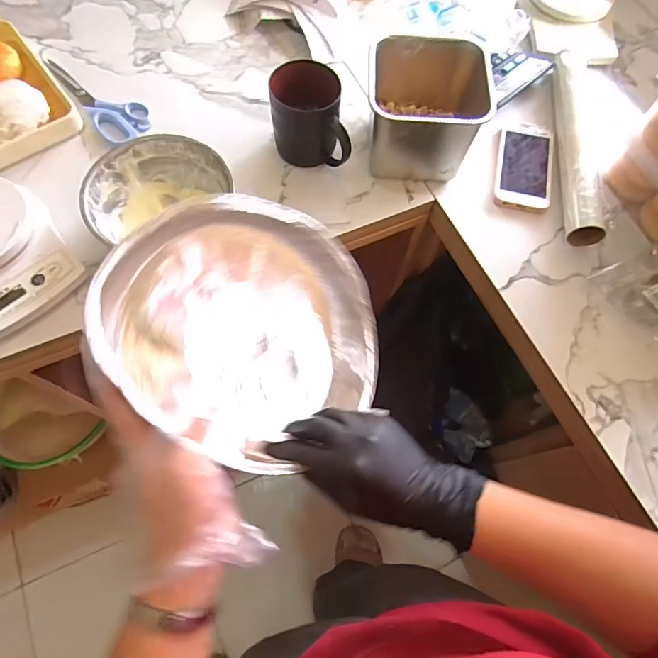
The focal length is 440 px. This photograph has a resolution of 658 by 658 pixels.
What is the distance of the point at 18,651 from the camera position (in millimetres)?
1028

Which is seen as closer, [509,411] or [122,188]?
[122,188]

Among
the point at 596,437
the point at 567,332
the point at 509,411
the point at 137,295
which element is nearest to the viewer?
the point at 137,295

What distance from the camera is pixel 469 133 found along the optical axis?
19.56 inches

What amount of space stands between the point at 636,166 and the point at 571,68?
180mm

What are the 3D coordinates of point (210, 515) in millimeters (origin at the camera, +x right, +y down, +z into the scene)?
(-71, 111, 261)

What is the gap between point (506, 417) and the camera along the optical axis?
2.697 ft

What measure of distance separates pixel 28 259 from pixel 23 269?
1.1 centimetres

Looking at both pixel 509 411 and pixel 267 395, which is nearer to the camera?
pixel 267 395

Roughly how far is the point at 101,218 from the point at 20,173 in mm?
151

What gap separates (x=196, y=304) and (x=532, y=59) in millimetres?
605

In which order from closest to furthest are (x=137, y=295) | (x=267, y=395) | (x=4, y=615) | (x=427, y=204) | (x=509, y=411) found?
(x=137, y=295) < (x=267, y=395) < (x=427, y=204) < (x=509, y=411) < (x=4, y=615)

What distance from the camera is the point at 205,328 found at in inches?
14.29

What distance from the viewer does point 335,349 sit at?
425 millimetres

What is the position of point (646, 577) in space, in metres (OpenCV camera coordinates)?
(0.199, 0.156, 0.275)

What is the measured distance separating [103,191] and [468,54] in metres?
0.452

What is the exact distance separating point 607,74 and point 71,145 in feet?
2.480

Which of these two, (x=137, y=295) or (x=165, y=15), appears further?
(x=165, y=15)

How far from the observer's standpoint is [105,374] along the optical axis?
26.7 cm

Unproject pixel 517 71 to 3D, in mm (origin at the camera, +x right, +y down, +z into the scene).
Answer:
(269, -366, 624)

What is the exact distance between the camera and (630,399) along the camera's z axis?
467 mm

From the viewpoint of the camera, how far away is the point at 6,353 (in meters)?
0.466

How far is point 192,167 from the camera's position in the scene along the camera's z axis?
53.3cm
